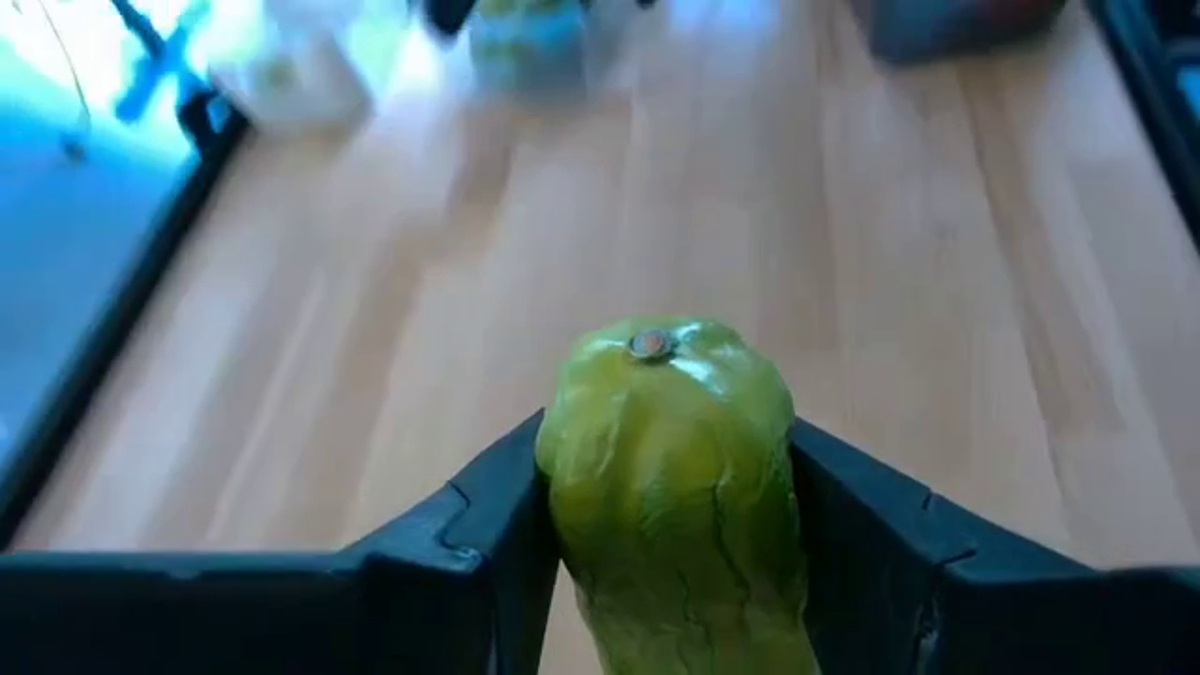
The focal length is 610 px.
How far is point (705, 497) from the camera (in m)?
0.078
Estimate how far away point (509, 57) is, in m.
0.469
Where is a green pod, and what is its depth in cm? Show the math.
Position in the image: (664, 465)
Opposite edges: (552, 510), (791, 489)
Size in pixels = √((791 - 552)² + (510 - 489)²) = 240 px
Real size ≈ 3.4 cm
Depth = focal length · real size / size in pixels = 610 · 3.4 / 240 = 8.6 cm
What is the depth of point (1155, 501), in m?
0.279
